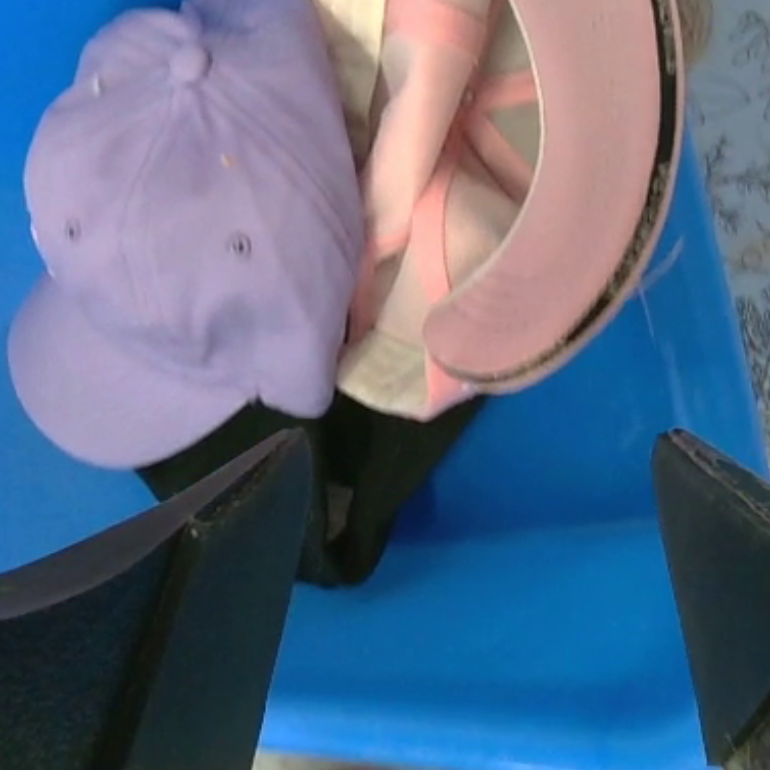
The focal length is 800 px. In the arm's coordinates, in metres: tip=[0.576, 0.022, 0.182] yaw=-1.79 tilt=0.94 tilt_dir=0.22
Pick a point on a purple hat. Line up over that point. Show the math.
Purple hat: pixel (195, 193)
Where the gripper would land: (715, 374)
Error right in the picture ≈ -0.147 m
Error up in the picture ≈ 0.063 m
Picture right, in the arm's axes = (cos(yaw), sin(yaw)) = (cos(-1.79), sin(-1.79)) = (-0.217, -0.976)
Picture up, in the arm's axes = (-sin(yaw), cos(yaw)) = (0.976, -0.217)
Move = error right · picture right + error up · picture up = -0.147 · (-0.217, -0.976) + 0.063 · (0.976, -0.217) = (0.093, 0.130) m
Target = tip + move = (0.576, 0.022) + (0.093, 0.130) = (0.669, 0.152) m
Length of the move = √(0.093² + 0.130²) = 0.160 m
Already lined up (within 0.02 m)? 0.160 ≥ 0.02, so no
